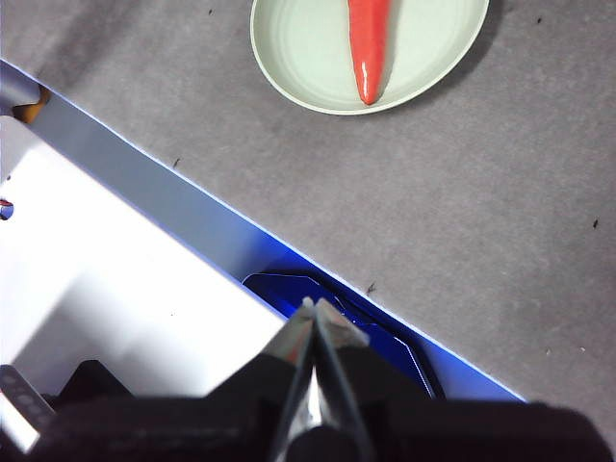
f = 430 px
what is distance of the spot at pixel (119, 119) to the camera 441 millimetres
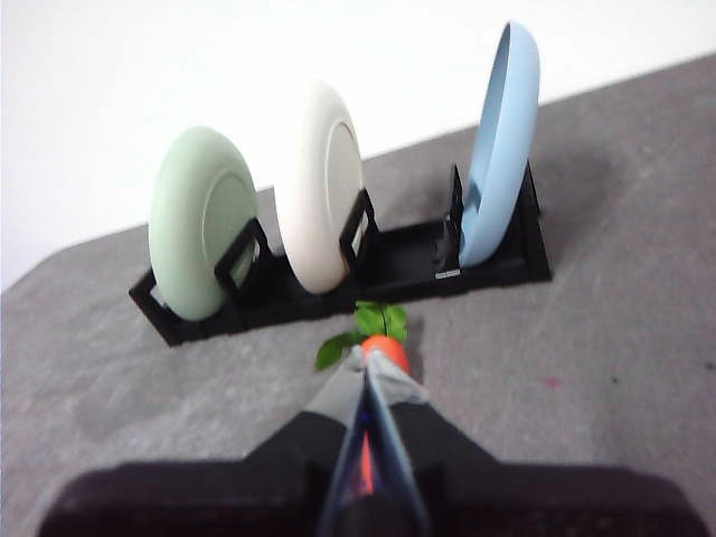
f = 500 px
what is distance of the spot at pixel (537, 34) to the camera 670 millimetres
